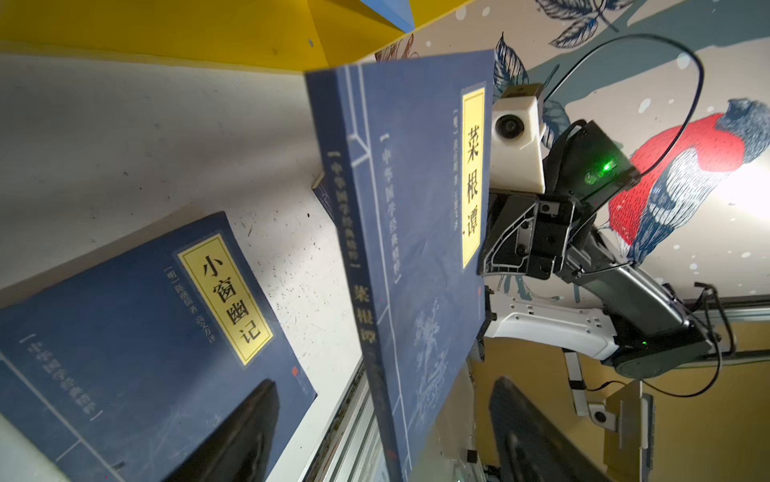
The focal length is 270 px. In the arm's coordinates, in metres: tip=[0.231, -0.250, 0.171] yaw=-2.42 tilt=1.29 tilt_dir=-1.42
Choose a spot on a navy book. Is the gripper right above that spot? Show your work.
Navy book: pixel (402, 116)
Where the gripper would land: (148, 390)
Gap right in the image ≈ -0.040 m, ignoring height (the point only appears right of the landing spot because of the viewpoint)
Gap up in the image ≈ 0.071 m
Image right, in the arm's axes = (cos(yaw), sin(yaw)) = (cos(-2.42), sin(-2.42)) = (-0.751, -0.661)
Image up, in the arm's axes = (-sin(yaw), cos(yaw)) = (0.661, -0.751)
Move = gap right × image right + gap up × image up = -0.040 × (-0.751, -0.661) + 0.071 × (0.661, -0.751) = (0.077, -0.027) m
New position = tip + move = (0.231, -0.250) + (0.077, -0.027) = (0.308, -0.277) m
Distance to move = √(0.077² + (-0.027)²) = 0.082 m
Lined up (within 0.02 m)? 0.082 ≥ 0.02, so no
